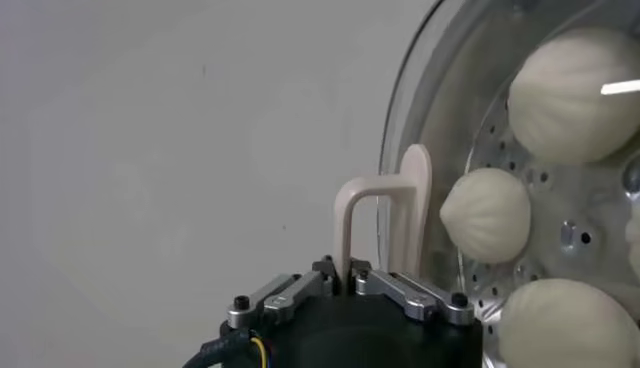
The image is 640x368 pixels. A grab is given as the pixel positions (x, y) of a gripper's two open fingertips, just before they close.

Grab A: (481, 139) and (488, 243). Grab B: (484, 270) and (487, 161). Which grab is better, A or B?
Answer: B

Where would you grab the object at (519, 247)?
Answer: [[482, 163], [491, 271]]

